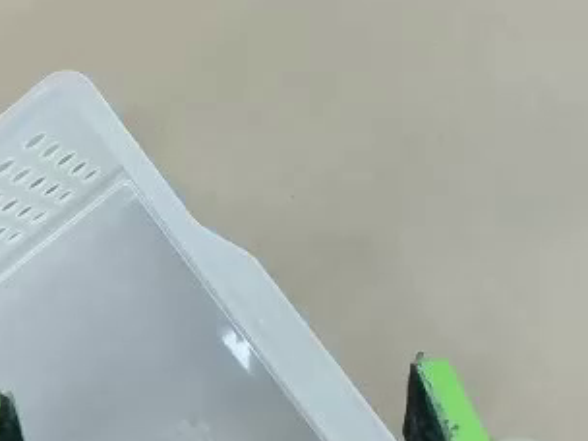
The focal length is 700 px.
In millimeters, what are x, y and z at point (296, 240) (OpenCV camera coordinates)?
(1, 7, 244)

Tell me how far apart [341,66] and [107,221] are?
4.00 inches

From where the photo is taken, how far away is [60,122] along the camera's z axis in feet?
0.617

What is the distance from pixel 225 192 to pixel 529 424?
0.139 m

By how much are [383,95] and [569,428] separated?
14.0 centimetres

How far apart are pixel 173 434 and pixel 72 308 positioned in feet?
0.191

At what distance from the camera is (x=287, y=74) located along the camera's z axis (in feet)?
0.817

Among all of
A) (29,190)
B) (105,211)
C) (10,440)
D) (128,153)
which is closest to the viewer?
(10,440)

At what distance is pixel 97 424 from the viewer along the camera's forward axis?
24.0 cm

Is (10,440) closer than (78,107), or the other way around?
(10,440)

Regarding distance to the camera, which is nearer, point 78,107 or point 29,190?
point 78,107

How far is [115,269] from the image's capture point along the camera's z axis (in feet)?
0.803

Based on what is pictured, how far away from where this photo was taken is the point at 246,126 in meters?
0.248

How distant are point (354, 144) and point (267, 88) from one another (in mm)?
37

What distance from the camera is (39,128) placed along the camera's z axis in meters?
0.185

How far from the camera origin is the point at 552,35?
25.0 centimetres

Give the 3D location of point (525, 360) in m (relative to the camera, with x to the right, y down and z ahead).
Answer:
(0.084, 0.050, 0.241)

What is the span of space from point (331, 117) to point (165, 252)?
0.250ft

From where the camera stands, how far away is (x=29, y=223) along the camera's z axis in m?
0.236

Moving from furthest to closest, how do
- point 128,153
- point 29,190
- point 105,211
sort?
point 105,211 > point 29,190 > point 128,153

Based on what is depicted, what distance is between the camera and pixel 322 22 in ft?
0.822

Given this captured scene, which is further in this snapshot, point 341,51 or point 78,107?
point 341,51

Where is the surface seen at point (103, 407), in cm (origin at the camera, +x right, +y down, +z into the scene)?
(-6.7, 6.8, 24.1)
